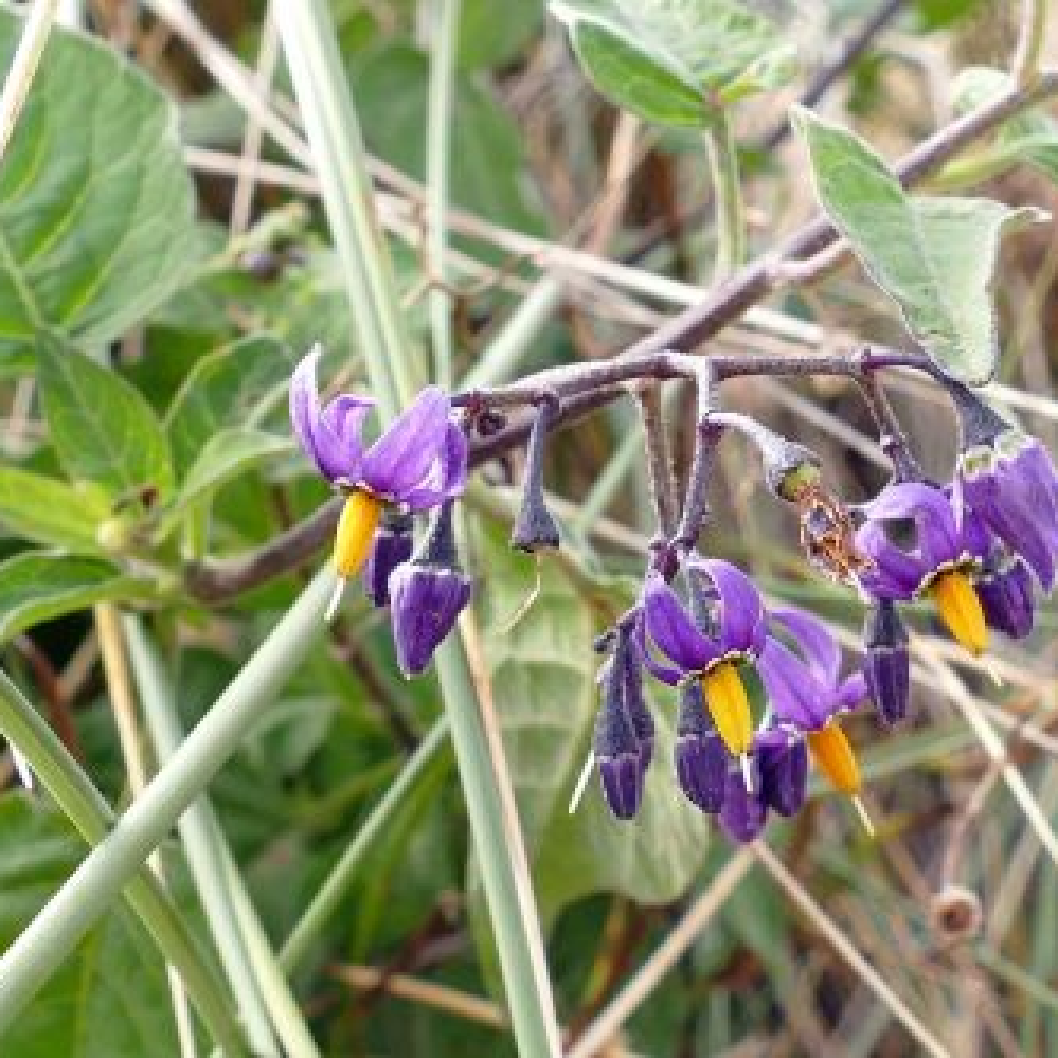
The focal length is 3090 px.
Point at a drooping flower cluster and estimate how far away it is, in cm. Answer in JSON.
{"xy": [716, 602], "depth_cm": 25.4}
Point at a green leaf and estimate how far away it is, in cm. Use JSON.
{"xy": [563, 738], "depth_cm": 31.8}
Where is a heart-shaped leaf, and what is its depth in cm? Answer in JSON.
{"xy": [916, 246], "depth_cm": 24.4}
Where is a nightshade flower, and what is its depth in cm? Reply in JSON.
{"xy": [379, 465], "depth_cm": 24.8}
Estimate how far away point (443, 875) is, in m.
0.375
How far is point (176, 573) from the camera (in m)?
0.317
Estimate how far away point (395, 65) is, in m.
0.424
